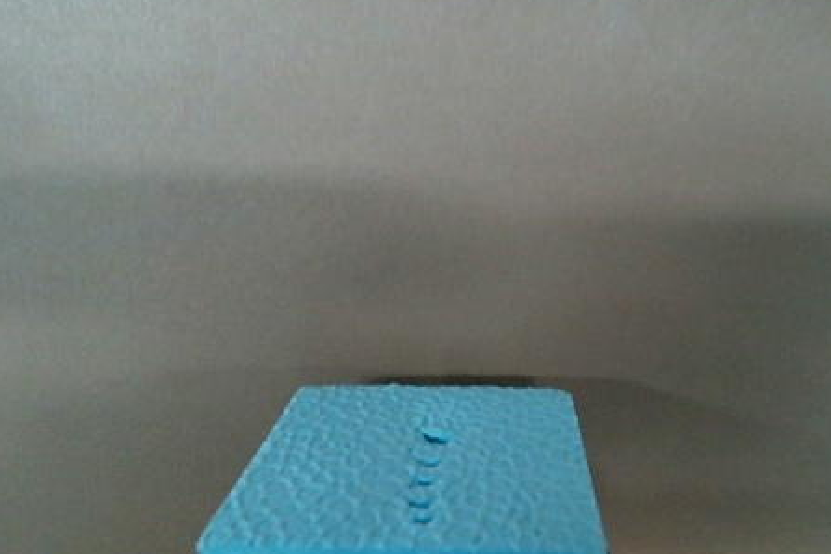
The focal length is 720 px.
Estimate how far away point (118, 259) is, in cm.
16.6
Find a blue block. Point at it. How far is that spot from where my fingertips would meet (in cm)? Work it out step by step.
Where the fingertips would meet: pixel (429, 549), depth ≈ 16.4 cm
Blue block: pixel (391, 501), depth ≈ 11.1 cm
Forward = object depth - fingertip depth = 11.1 - 16.4 = -5.3 cm
Right of the fingertips ≈ -0.2 cm
Down from the fingertips ≈ -2.8 cm
Distance = √(forward² + right² + down²) = √((-5.3)² + (-0.2)² + (-2.8)²) = 6.0 cm
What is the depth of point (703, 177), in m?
0.16
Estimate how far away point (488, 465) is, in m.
0.12
